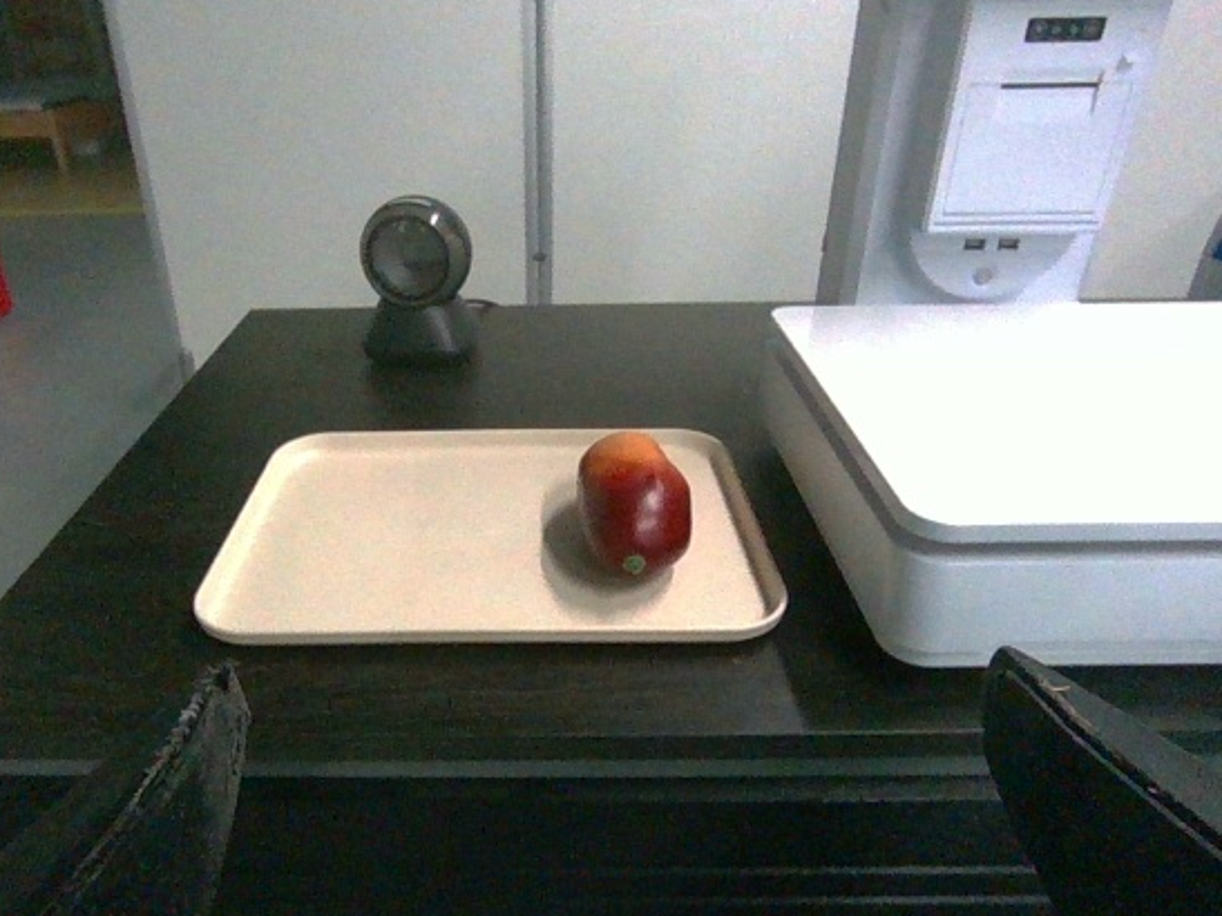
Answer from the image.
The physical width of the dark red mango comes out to 6 cm.
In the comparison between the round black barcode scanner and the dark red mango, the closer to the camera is the dark red mango.
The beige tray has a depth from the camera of 52 cm.
